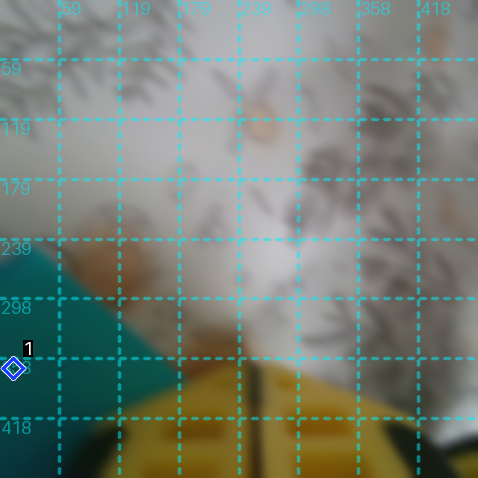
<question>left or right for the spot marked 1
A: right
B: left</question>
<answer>B</answer>
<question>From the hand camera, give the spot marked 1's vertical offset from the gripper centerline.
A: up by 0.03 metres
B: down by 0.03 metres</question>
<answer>A</answer>
